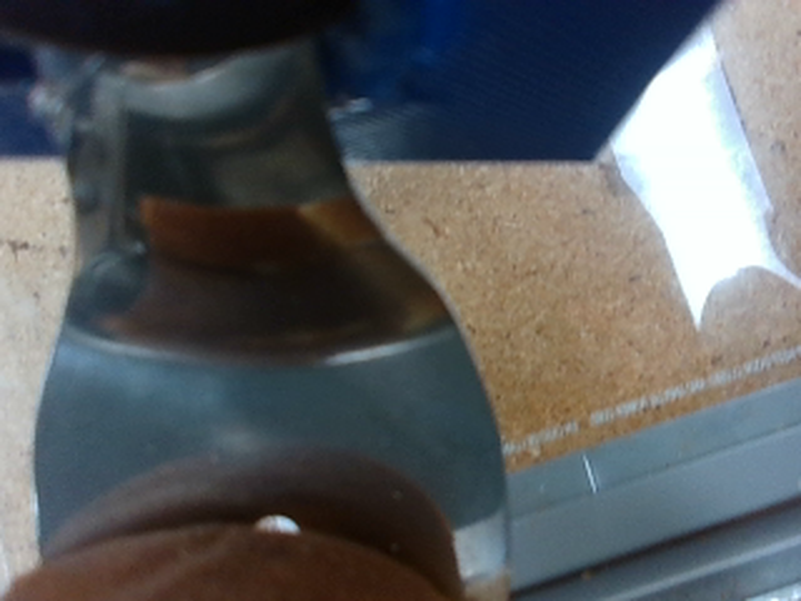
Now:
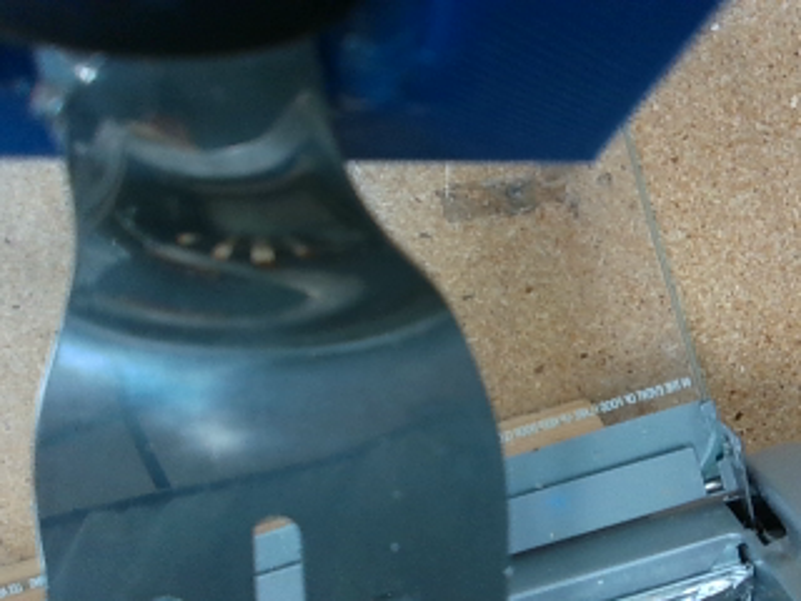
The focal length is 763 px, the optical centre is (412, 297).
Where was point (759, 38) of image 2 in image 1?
out of view
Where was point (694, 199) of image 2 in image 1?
out of view
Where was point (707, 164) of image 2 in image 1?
out of view
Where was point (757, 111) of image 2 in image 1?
out of view
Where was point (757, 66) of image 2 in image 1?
out of view
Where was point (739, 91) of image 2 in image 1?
out of view
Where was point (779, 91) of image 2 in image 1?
out of view
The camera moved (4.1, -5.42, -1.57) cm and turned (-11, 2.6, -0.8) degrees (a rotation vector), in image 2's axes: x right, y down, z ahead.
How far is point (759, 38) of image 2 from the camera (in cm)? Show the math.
Match in image 1: out of view, so can't triangulate
Estimated depth: about 22.8 cm
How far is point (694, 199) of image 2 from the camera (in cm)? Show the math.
Match in image 1: out of view, so can't triangulate
Estimated depth: about 23.7 cm
